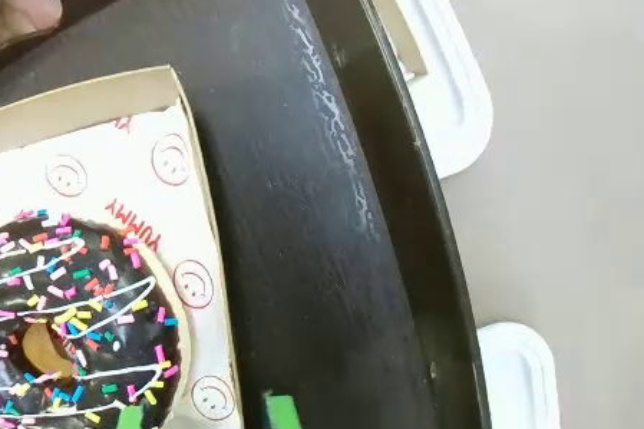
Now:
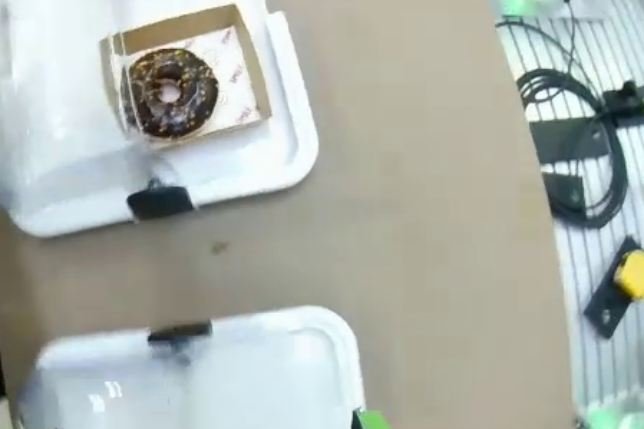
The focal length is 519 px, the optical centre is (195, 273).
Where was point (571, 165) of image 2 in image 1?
out of view
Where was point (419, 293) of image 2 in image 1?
[614, 279]
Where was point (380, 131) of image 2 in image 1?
[556, 72]
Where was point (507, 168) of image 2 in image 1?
out of view
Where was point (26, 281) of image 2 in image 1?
hidden
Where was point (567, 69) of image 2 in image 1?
out of view
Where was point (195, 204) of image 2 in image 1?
hidden
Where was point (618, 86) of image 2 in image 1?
out of view
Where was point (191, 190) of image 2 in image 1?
hidden
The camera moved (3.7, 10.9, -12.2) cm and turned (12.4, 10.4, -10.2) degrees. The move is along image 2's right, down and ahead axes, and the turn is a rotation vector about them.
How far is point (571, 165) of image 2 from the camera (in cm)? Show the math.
Match in image 1: out of view, so can't triangulate
Depth by eye: about 58.1 cm
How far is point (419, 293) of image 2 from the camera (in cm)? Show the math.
Match in image 1: (614, 279)
Lens distortion: too large to triangulate
Depth by eye: about 46.8 cm
